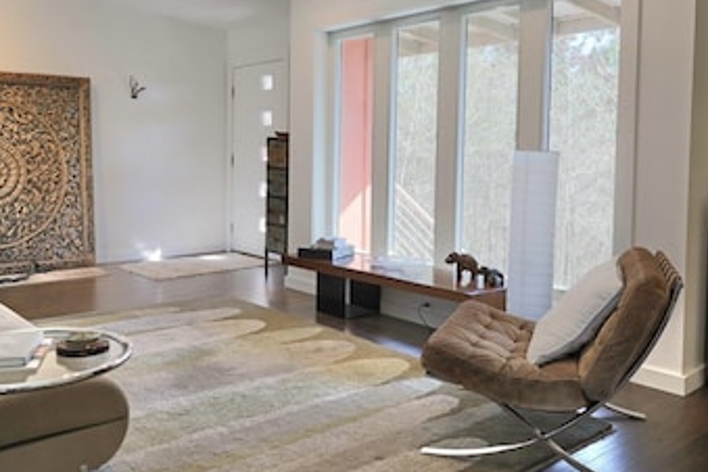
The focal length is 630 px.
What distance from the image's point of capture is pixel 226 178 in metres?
7.55

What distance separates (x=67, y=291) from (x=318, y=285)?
2215mm

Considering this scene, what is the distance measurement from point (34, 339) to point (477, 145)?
3.29m

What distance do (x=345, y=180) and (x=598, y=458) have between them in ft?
10.4

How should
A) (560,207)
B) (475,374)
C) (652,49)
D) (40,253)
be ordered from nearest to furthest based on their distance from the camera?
(475,374) → (652,49) → (560,207) → (40,253)

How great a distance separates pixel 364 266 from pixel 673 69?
2.19 m

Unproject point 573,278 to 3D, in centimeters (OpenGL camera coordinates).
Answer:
(132, -25, -395)

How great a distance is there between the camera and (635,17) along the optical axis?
10.9 ft

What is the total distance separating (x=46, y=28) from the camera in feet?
19.8

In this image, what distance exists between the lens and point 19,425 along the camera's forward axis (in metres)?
1.99

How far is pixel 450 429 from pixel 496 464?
323 millimetres

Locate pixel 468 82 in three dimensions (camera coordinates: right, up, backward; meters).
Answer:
(0.80, 1.09, -4.41)

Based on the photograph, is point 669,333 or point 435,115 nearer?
point 669,333

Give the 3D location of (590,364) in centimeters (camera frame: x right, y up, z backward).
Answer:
(83, -45, -234)

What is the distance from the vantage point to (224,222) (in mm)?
7603

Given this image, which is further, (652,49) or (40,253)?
(40,253)

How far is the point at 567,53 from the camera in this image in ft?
12.6

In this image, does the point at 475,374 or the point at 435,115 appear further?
the point at 435,115

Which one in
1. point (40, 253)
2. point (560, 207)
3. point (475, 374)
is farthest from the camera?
point (40, 253)

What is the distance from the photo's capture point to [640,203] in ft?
11.2

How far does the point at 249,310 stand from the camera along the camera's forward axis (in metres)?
4.70

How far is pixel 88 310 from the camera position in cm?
466

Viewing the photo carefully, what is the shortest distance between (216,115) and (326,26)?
8.79 feet
